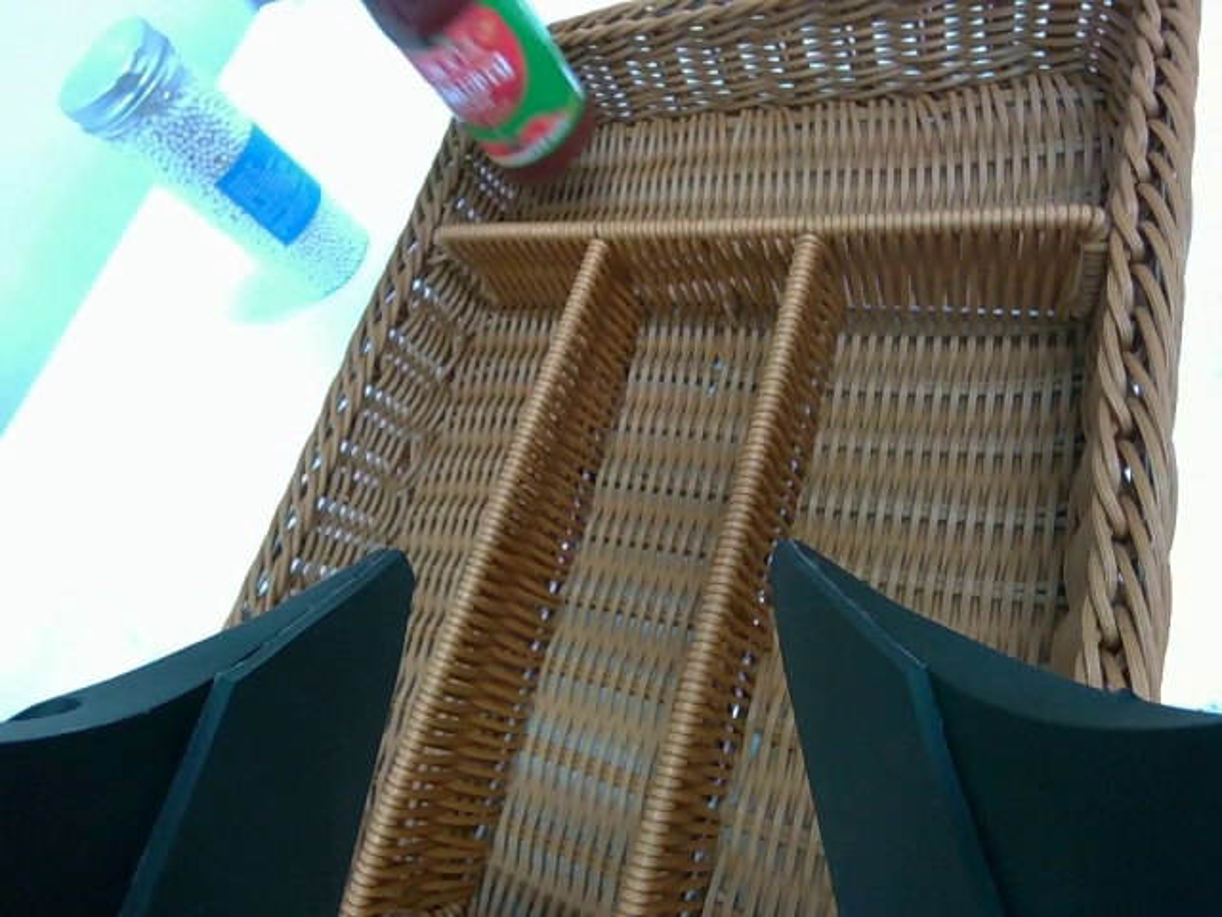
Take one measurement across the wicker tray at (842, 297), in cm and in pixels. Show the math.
Real span ≈ 29.4 cm
Opposite edges: (302, 457), (1171, 457)
Span in pixels = 1171 − 302 = 869 px
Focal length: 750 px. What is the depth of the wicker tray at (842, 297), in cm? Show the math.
Distance from the camera = focal length × real span / span in pixels = 750 × 29.4 / 869 = 25.4 cm
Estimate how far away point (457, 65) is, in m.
0.285
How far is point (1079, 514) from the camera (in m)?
0.214
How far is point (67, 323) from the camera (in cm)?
63.3
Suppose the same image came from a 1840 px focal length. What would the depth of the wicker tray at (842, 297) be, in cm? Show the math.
Distance from the camera = focal length × real span / span in pixels = 1840 × 29.4 / 869 = 62.3 cm
